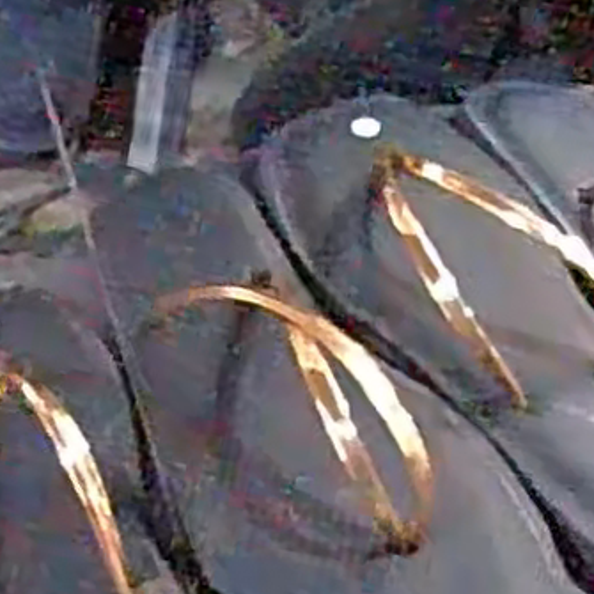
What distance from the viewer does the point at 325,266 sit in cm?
46.0

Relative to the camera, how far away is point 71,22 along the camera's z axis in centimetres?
61.6

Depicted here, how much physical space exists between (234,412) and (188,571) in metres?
0.07

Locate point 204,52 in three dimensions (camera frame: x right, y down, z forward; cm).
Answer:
(-4.8, -12.8, 63.3)

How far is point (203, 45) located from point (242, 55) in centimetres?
2.1

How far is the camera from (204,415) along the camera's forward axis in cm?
41.6

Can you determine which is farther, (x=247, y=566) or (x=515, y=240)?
(x=515, y=240)

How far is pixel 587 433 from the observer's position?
40.1cm

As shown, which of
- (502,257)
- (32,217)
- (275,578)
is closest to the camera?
(275,578)

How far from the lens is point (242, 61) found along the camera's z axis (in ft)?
2.08

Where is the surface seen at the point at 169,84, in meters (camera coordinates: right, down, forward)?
(-0.067, -0.111, 0.634)

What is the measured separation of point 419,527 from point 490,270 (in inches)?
4.50

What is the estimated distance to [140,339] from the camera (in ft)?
1.46

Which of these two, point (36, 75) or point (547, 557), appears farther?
point (36, 75)

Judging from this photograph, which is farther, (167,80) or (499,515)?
(167,80)

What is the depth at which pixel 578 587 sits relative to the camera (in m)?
0.36

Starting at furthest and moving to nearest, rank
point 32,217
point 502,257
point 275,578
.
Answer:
point 32,217 > point 502,257 > point 275,578

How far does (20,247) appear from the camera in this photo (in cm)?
60.7

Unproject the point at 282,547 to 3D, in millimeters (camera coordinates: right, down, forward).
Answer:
(-4, 77, 375)

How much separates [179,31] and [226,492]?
0.31 m

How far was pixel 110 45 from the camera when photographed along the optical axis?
2.048 ft

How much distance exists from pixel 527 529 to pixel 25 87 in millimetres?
364

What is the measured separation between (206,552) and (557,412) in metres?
0.12
